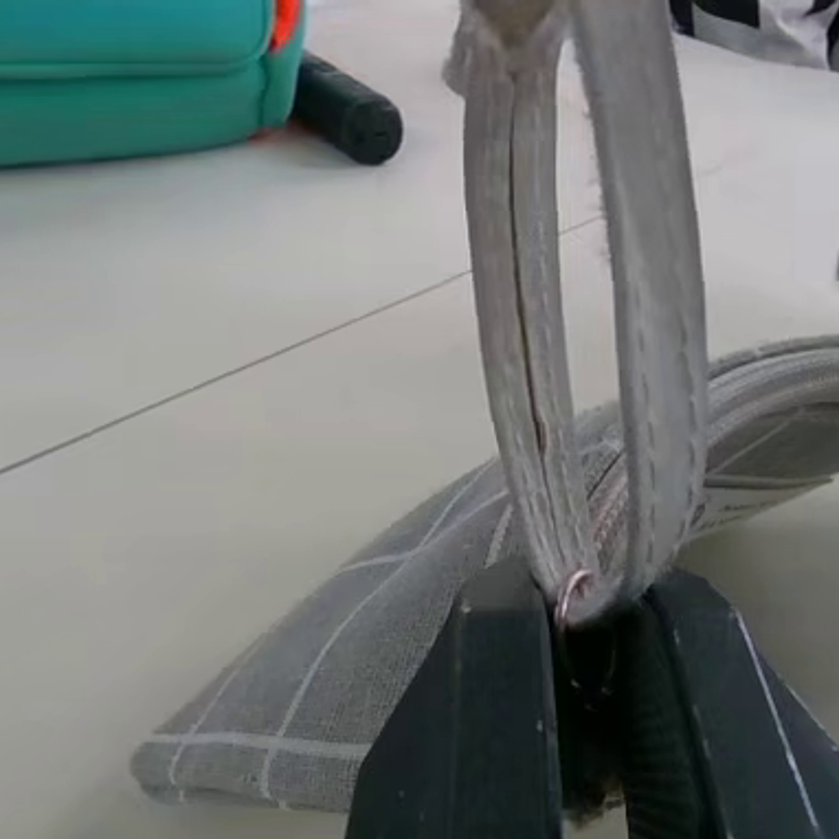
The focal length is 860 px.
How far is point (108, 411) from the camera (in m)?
0.28
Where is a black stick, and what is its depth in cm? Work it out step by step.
Location: (350, 113)
Edges: (327, 142), (362, 84)
Size in the image = √((362 − 327)² + (142 − 84)²) = 68 px
Real size ≈ 3.5 cm
Depth = focal length × real size ÷ size in the image = 860 × 3.5 ÷ 68 = 44.3 cm
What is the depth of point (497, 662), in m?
0.07
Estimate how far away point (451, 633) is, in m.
0.07
